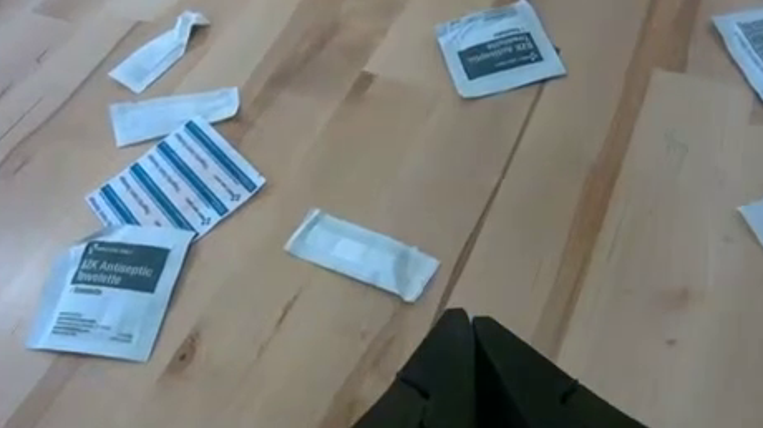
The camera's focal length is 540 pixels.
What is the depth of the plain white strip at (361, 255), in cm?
22.2
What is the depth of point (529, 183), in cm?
22.1
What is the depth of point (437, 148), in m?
0.235
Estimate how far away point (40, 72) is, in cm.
28.9
